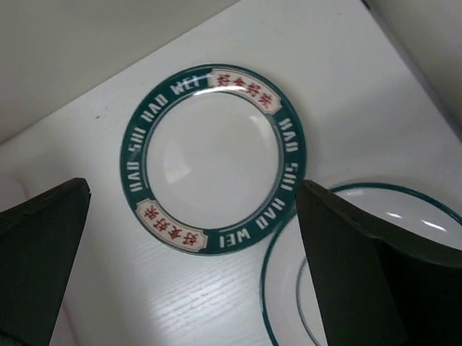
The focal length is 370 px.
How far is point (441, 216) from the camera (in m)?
0.284
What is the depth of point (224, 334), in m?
0.321
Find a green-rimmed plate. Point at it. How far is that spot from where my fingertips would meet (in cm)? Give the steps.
Where the fingertips would meet: at (190, 188), depth ≈ 14.9 cm
Green-rimmed plate: at (214, 159), depth ≈ 35.0 cm
Ahead = object depth - fingertip depth = 35.0 - 14.9 = 20.1 cm
Right of the fingertips ≈ 1.4 cm
Down from the fingertips ≈ -0.2 cm
Total distance = sqrt(ahead^2 + right^2 + down^2) = sqrt(20.1^2 + 1.4^2 + (-0.2)^2) = 20.1 cm
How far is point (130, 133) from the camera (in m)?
0.369
